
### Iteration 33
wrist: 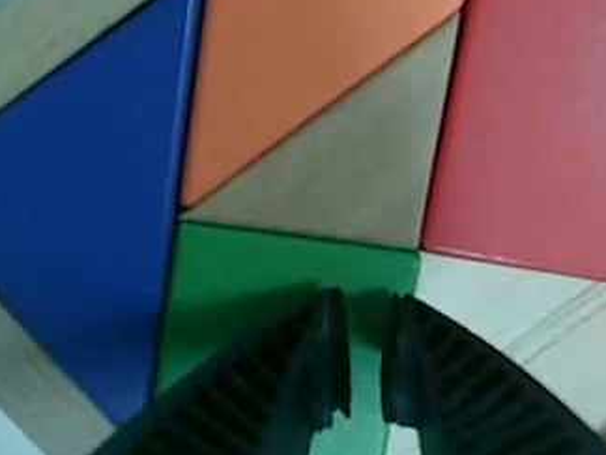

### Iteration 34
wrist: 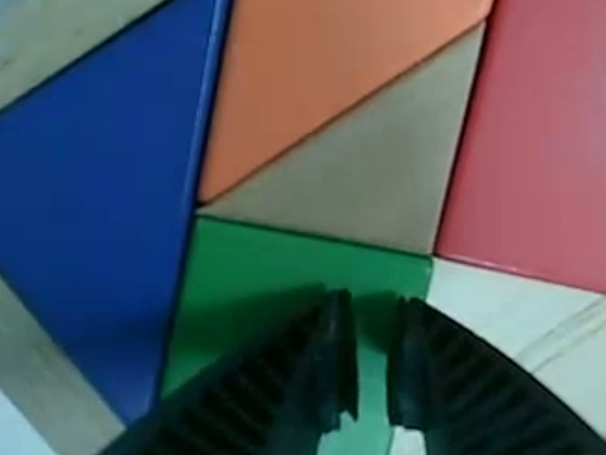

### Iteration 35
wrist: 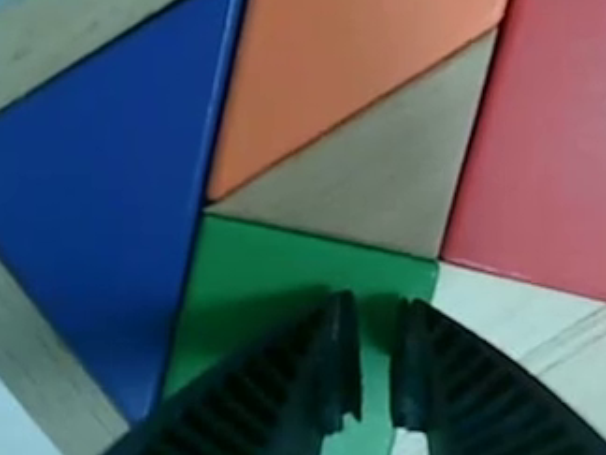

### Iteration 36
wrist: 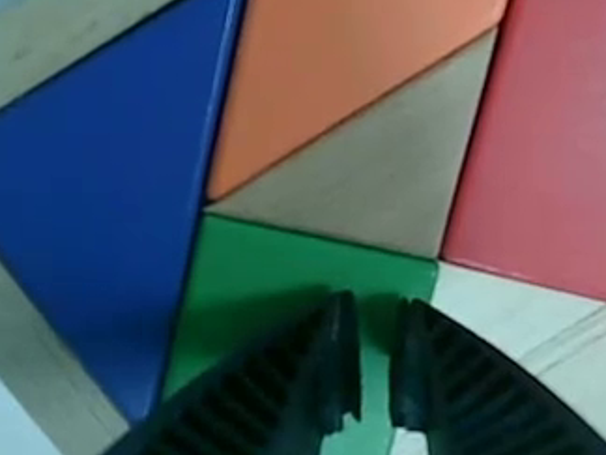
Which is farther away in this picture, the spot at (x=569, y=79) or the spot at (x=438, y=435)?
spot at (x=569, y=79)

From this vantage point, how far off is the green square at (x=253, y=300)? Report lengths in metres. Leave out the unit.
0.122

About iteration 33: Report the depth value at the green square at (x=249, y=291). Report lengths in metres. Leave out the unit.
0.122

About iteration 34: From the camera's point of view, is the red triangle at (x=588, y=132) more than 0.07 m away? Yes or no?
yes

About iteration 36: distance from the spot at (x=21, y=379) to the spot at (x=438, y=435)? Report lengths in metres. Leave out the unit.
0.059

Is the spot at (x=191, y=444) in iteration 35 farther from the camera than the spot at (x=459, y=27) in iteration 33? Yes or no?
no

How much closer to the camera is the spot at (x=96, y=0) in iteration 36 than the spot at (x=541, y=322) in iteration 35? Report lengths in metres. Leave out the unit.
0.022

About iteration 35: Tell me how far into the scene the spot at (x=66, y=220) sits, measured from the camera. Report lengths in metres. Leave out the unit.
0.118

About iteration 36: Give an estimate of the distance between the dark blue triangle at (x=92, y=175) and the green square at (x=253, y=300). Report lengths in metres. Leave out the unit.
0.028

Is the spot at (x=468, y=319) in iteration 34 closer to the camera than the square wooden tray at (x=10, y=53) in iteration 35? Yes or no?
no

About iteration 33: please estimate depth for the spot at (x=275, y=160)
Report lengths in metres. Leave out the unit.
0.120

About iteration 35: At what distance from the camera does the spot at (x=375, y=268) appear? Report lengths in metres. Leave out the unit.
0.122

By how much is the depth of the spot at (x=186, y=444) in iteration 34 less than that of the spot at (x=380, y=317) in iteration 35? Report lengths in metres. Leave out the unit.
0.027

